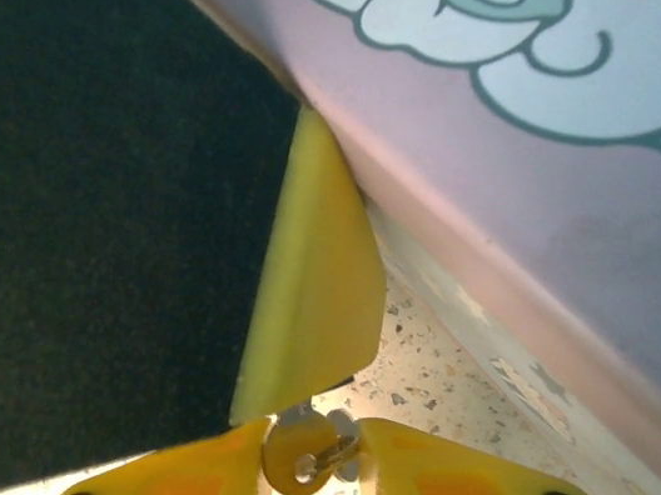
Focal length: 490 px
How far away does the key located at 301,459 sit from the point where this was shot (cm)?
8.2 centimeters.
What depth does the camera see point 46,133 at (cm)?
4.2 centimeters.
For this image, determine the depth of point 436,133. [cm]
5.4 centimeters.
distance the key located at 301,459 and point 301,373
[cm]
3.3 centimeters.
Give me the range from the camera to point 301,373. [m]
0.057 meters.
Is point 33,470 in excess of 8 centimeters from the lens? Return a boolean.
False
